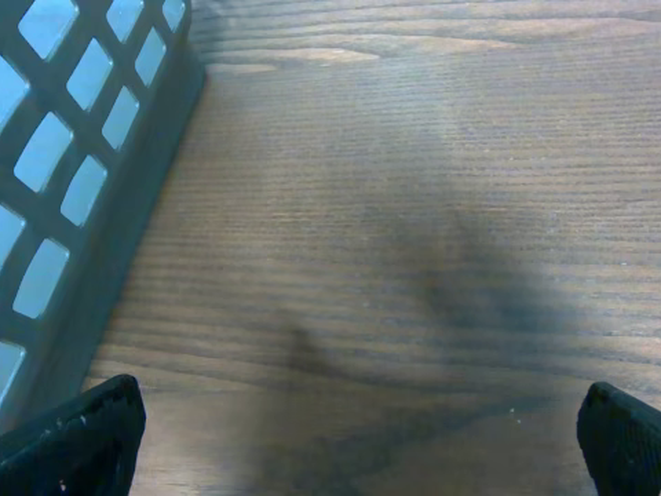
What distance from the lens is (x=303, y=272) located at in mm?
196

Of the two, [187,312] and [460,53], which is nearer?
[187,312]

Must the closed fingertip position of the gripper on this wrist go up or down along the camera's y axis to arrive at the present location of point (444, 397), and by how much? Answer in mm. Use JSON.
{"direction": "down", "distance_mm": 20}

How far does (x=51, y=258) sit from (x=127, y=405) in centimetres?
9.0

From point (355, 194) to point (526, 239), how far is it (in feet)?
0.256

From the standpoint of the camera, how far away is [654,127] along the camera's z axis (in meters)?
0.192

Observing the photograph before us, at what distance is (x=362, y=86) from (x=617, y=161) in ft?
0.428

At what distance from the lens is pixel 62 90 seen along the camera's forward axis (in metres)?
0.156

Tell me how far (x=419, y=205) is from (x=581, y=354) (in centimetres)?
8.8

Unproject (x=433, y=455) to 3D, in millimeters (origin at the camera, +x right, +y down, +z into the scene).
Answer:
(36, 72, 152)

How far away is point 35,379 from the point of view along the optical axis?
16.2 cm

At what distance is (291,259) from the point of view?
20.0 centimetres

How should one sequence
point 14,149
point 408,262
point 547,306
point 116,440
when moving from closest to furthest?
point 116,440
point 14,149
point 547,306
point 408,262

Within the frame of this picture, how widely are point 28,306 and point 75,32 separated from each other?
9.5 cm

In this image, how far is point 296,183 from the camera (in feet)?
0.720

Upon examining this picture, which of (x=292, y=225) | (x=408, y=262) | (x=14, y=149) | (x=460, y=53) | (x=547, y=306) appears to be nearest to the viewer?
(x=14, y=149)

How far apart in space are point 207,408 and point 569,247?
0.158 meters

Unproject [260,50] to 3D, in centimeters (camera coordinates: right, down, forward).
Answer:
(-4.1, -11.9, 27.2)

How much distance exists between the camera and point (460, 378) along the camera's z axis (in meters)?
0.162

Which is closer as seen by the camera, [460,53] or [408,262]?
[408,262]

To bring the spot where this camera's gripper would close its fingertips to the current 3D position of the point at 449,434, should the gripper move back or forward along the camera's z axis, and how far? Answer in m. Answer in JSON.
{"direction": "forward", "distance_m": 0.059}

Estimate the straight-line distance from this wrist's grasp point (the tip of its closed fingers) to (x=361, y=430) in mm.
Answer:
74

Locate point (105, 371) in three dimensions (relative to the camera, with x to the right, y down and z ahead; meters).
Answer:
(-0.095, 0.052, 0.195)

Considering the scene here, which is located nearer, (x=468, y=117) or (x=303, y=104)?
(x=468, y=117)

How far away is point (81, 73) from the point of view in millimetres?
165

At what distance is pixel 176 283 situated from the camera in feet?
0.681

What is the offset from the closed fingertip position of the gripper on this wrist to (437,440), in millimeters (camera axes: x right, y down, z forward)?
(33, 33, 59)
